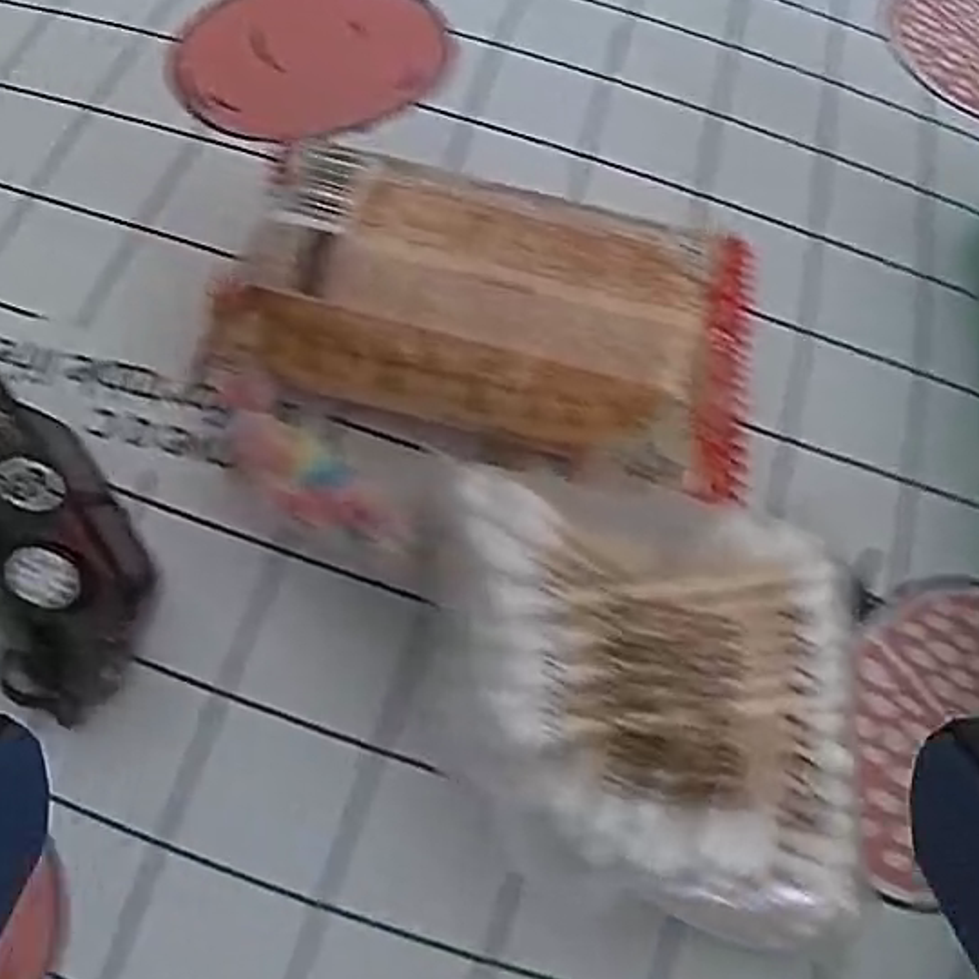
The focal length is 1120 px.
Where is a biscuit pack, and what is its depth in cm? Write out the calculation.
Position in the image: (479, 336)
Edges: (234, 263), (745, 377)
Size in pixels = √((745 − 234)² + (377 − 263)²) = 524 px
True size ≈ 9.5 cm
Distance = focal length × true size / size in pixels = 1120 × 9.5 / 524 = 20.3 cm
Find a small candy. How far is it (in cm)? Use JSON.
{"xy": [307, 472], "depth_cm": 18.8}
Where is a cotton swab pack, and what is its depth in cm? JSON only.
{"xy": [660, 707], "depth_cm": 16.3}
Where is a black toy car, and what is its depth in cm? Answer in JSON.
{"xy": [26, 526], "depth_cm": 16.8}
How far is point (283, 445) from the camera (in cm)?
19.2
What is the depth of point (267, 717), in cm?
18.8
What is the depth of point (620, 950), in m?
0.174
